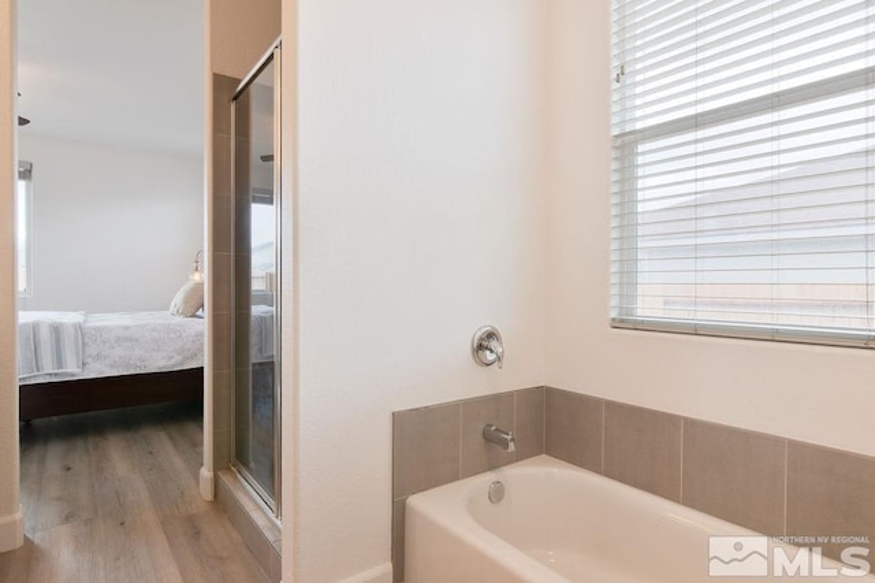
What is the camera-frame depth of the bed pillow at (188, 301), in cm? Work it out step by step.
Opposite edges: (189, 280), (189, 317)
Actual span parallel to the image plane ~ 31.9 cm
Span in pixels = 317 - 280 = 37 px
Focal length ~ 470 px
Depth = focal length * actual span / span in pixels = 470 * 31.9 / 37 = 405.2 cm
